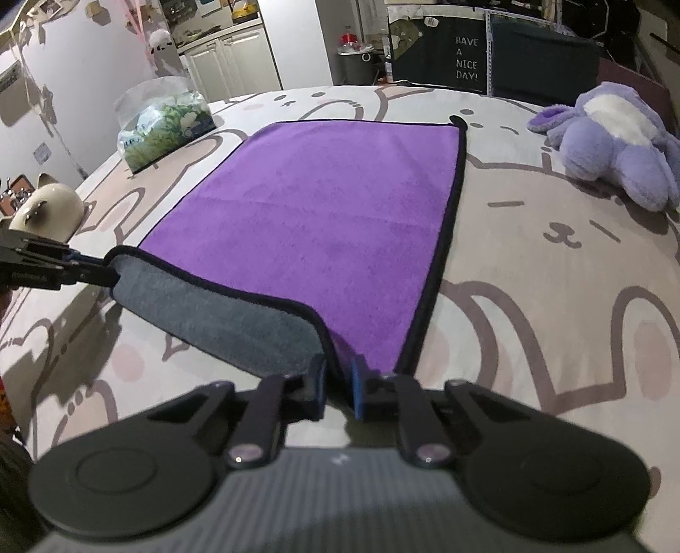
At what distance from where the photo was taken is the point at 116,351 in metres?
0.219

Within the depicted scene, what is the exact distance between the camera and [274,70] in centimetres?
192.3

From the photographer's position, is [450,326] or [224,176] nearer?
[450,326]

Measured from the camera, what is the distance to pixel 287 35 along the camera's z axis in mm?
1625

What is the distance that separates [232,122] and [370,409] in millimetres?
554

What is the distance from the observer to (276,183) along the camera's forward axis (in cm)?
31.0

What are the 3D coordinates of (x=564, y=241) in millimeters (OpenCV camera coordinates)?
(183, -39, 208)

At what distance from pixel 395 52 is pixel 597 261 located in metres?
2.045

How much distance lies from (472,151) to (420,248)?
0.551ft

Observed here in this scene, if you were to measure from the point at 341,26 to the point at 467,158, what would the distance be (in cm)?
218.7

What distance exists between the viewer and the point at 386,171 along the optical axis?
0.955ft

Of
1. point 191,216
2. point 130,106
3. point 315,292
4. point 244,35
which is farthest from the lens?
point 244,35

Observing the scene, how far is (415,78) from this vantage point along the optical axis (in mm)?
1680

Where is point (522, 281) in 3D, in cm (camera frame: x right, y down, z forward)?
(12.8, -0.5, 19.5)

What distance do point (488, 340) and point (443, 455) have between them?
0.140 m

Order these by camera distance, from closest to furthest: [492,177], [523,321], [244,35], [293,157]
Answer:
[523,321]
[492,177]
[293,157]
[244,35]

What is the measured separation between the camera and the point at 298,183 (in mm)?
302

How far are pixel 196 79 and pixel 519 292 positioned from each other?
10.028ft

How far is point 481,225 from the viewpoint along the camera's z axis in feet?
0.765

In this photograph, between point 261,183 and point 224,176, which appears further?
point 224,176

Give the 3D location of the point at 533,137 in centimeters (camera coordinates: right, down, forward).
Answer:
(24.3, -19.0, 31.0)

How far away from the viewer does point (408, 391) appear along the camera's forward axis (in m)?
0.085

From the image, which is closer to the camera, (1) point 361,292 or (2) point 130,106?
(1) point 361,292
